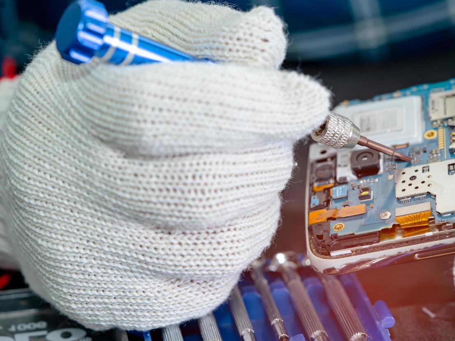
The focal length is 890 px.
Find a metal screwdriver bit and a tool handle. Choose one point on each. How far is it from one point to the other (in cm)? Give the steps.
Metal screwdriver bit: at (349, 136), depth ≈ 29.0 cm
Tool handle: at (303, 303), depth ≈ 29.3 cm
Difference across the image ≈ 5.7 cm
Depth difference = 29.3 − 29.0 = 0.3 cm
Straight-line distance = √(difference across the image² + depth difference²) = √(5.7² + 0.3²) = 5.7 cm
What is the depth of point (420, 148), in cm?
31.0
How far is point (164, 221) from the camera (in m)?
0.26
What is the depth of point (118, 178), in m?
0.25
